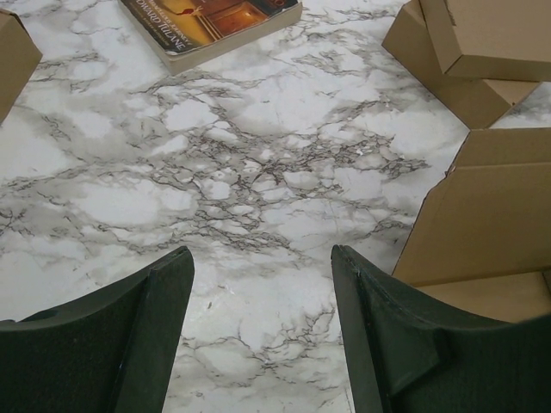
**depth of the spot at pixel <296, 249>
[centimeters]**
Estimated at 34.7 cm.

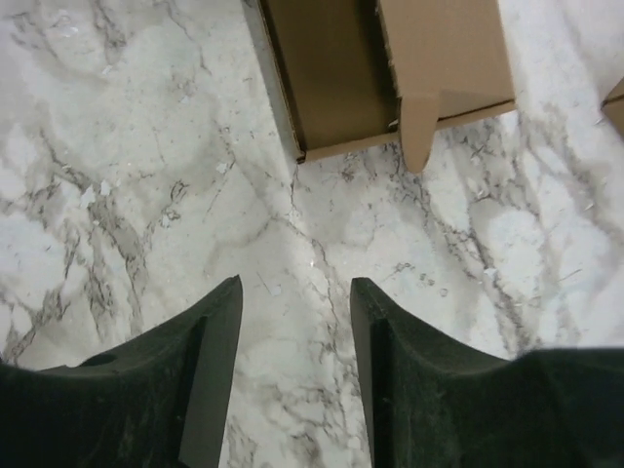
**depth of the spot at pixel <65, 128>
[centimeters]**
Estimated at 21.4 cm.

